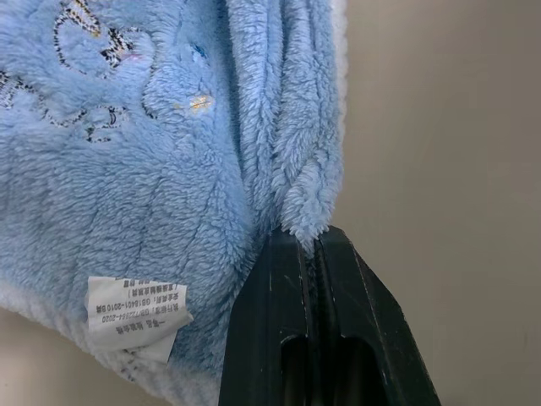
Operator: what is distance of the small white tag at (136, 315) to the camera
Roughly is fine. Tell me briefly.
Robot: Around 8 cm.
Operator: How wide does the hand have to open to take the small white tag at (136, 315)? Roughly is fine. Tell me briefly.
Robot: About 2 cm, judging by the image.
